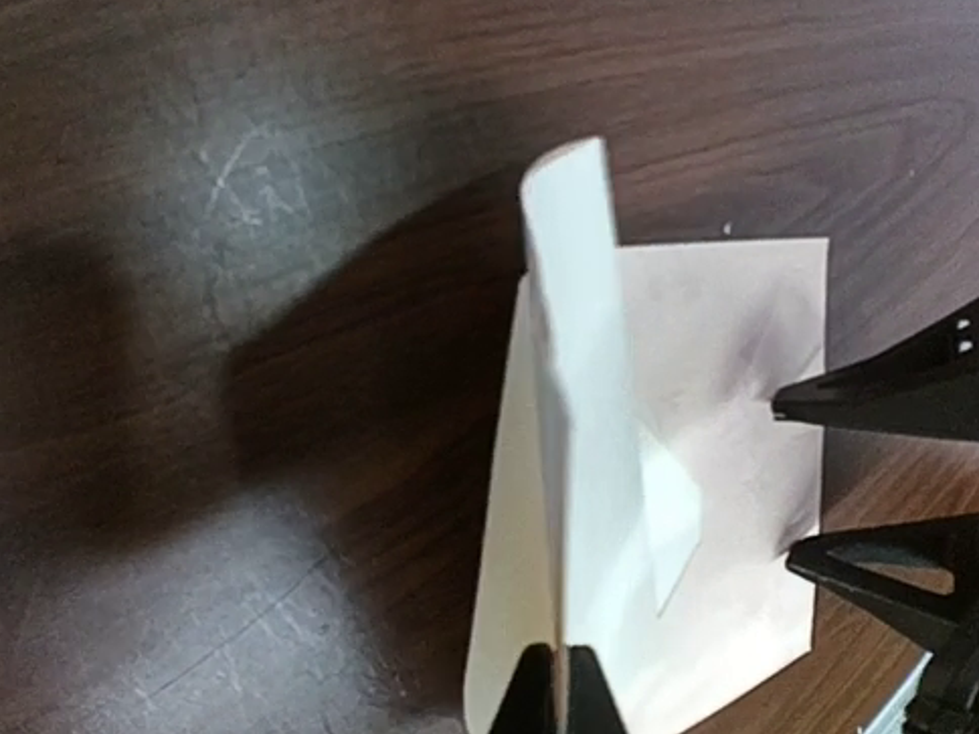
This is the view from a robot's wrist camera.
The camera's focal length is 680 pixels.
Question: In the photo, does the paper near 680,609 appear to the left of the hand? Write 1 for yes and 0 for no.
Answer: 0

Question: How much farther forward along the gripper's pointing direction is the paper near 680,609 than the fingertips in cm?
Answer: 7.8

